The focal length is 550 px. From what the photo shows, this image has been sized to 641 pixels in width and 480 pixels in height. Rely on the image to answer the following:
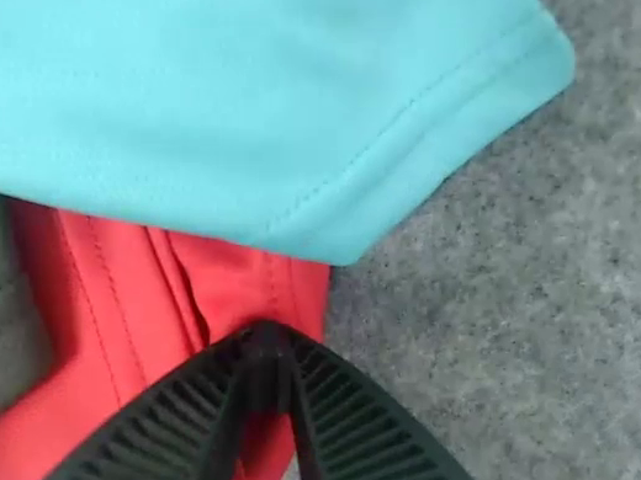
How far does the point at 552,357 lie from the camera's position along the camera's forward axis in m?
0.14

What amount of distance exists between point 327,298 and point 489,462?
5.4 cm

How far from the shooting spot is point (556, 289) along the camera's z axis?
13.7 cm

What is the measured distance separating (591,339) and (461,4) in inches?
3.31

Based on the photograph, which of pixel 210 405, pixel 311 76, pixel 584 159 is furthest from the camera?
pixel 584 159

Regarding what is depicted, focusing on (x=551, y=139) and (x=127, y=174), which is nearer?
(x=127, y=174)

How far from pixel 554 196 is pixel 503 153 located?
0.02 m

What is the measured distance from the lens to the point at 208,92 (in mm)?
112

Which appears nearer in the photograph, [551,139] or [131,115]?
[131,115]

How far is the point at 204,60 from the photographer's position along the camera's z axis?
113mm

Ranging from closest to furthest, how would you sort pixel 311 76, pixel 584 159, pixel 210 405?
pixel 210 405 < pixel 311 76 < pixel 584 159

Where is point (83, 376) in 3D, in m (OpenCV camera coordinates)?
(-0.050, 0.029, 0.117)

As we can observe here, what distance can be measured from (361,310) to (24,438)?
0.258 ft

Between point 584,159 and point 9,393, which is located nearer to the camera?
point 9,393

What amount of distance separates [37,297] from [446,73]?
10.1 centimetres

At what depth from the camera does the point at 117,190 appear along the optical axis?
10.4 cm

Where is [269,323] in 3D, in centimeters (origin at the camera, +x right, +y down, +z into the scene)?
(-1.1, 1.8, 12.1)

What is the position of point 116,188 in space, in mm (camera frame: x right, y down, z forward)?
(-38, -10, 104)

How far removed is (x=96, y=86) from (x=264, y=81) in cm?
3.3

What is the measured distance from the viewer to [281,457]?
0.404ft

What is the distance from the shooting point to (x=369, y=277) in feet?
0.45

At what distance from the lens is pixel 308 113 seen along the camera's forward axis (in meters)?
0.12

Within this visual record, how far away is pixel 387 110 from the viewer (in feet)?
0.40
